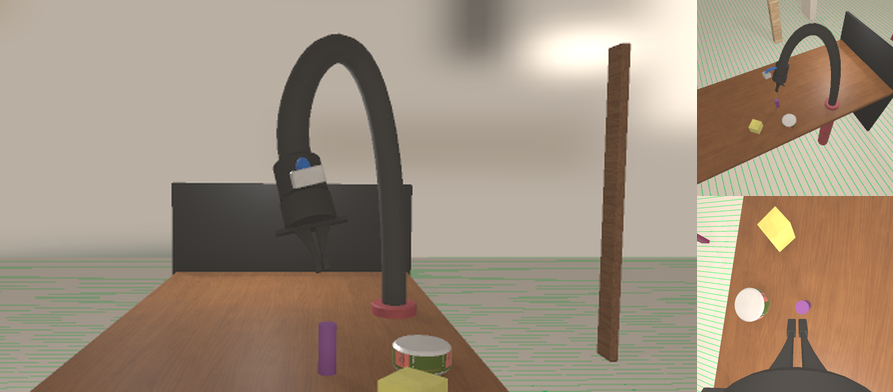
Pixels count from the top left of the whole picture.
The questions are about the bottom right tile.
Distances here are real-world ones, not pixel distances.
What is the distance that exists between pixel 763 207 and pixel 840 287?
31.0 cm

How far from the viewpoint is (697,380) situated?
1.049 metres

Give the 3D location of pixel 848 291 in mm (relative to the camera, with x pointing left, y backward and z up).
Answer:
(-121, -242, 5)

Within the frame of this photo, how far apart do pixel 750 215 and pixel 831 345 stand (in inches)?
16.49

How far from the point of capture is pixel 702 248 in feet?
3.725

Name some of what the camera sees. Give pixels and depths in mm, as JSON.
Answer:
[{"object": "cube", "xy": [777, 229], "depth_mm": 226}, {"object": "can", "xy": [751, 304], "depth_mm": 253}, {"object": "cylinder", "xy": [802, 307], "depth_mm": 192}]

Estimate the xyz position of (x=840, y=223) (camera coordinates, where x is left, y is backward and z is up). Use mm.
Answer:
(-108, -254, 168)

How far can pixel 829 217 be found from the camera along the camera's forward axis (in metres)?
0.261

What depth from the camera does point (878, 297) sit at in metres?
0.230

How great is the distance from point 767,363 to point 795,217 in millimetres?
392

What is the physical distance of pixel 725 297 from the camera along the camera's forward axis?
3.397 feet

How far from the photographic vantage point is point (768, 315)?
0.279 m

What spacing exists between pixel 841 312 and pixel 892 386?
0.560ft

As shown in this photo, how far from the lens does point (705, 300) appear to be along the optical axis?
1.087 m

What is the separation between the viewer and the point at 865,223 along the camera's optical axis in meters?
0.243
